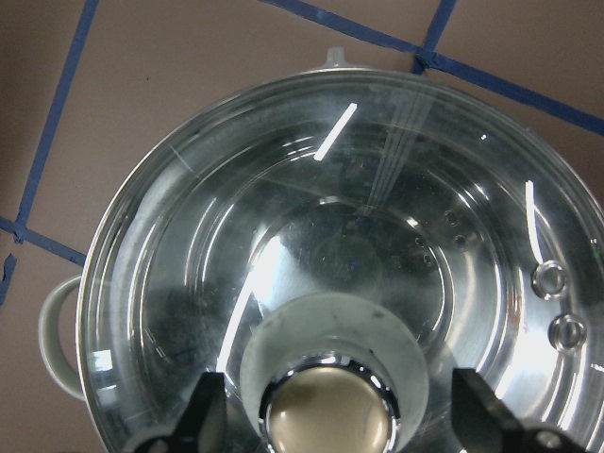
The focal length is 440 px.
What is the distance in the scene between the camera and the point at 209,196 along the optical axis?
0.671 ft

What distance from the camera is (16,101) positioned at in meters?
0.346

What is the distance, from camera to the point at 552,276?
0.192 metres

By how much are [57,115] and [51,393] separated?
0.756ft

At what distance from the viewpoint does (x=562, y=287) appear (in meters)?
0.190

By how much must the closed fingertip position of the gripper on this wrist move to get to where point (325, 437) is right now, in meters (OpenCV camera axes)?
(-0.005, 0.007, -0.027)

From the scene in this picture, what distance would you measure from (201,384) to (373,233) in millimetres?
115

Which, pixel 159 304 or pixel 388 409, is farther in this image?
pixel 159 304

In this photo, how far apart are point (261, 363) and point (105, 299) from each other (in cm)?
8.8

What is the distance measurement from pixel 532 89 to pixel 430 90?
15.7cm

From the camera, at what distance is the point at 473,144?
189 mm

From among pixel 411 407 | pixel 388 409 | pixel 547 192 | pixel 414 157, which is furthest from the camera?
pixel 414 157

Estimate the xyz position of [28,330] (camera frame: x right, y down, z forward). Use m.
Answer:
(-0.230, 0.087, 0.366)

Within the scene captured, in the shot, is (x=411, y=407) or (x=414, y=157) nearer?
(x=411, y=407)

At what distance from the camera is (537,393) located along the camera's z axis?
200mm

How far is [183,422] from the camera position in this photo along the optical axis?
117 mm

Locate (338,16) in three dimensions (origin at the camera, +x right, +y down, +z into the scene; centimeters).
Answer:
(2.4, -14.7, 30.7)

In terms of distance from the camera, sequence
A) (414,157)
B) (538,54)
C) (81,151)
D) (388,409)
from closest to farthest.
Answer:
(388,409)
(414,157)
(538,54)
(81,151)

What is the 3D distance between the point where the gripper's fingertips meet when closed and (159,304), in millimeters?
96

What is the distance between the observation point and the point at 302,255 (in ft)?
0.724

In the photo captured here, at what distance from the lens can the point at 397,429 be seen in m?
0.135

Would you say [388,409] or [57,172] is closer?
[388,409]

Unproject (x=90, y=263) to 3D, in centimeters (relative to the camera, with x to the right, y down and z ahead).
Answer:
(-9.5, 1.7, 19.5)

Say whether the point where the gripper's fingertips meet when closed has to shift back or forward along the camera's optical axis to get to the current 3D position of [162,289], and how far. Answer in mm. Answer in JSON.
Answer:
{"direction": "forward", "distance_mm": 48}

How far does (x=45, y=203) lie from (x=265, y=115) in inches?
9.87

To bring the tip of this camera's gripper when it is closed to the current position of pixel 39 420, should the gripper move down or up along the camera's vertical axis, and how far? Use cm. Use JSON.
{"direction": "down", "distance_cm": 10.9}

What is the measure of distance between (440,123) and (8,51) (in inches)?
13.44
